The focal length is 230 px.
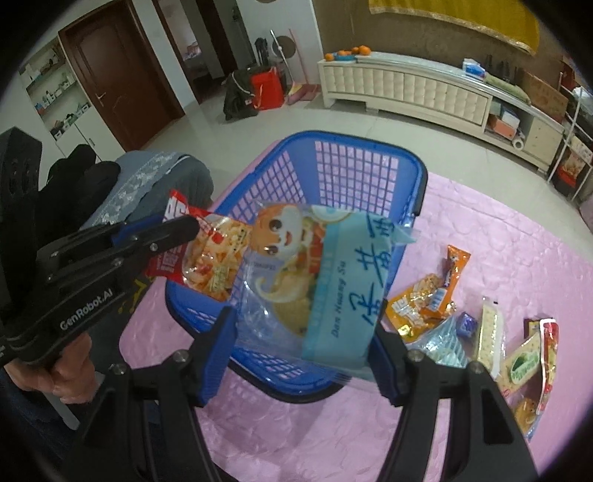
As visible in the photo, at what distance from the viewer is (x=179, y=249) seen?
0.492 ft

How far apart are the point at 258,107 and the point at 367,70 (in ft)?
3.03

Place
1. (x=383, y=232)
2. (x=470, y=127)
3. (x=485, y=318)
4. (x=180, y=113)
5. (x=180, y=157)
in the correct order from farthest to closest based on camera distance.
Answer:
(x=180, y=113) → (x=470, y=127) → (x=180, y=157) → (x=485, y=318) → (x=383, y=232)

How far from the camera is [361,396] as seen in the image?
0.21 m

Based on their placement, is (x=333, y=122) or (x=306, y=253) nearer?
(x=306, y=253)

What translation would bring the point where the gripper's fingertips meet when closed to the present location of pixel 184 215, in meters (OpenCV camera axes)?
(-0.078, -0.061, 0.009)

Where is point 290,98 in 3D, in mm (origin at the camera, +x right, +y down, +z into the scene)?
(-64, -1236, 1526)

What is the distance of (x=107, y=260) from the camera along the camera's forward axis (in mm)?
85

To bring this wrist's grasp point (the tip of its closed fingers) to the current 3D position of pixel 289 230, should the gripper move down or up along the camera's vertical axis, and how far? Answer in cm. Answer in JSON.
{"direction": "up", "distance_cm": 4.6}

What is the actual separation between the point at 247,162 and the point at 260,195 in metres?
1.09

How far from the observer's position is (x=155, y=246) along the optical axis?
11.2 centimetres

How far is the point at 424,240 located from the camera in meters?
0.29

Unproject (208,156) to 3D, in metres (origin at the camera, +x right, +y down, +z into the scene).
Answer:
(-0.612, -0.653, 1.373)

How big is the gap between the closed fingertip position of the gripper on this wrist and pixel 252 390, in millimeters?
176

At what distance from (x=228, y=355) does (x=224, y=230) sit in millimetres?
96

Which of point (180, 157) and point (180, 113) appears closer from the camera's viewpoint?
point (180, 157)

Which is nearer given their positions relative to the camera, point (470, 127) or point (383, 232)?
point (383, 232)

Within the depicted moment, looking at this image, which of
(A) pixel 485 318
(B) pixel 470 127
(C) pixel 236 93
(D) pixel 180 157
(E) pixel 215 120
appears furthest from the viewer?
(E) pixel 215 120

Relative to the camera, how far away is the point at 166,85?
1.71 meters

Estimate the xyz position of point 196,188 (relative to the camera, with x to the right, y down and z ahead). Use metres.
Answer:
(-0.307, -0.192, 0.623)

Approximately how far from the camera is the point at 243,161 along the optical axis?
124.1 centimetres

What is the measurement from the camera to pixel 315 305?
0.10 meters

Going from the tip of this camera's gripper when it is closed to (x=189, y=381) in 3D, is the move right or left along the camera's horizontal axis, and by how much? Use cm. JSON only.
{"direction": "left", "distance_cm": 3.9}

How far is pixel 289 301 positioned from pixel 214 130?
194.4cm

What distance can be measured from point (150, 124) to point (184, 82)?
65.3 centimetres

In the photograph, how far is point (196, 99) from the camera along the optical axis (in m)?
2.17

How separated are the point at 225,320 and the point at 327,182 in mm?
261
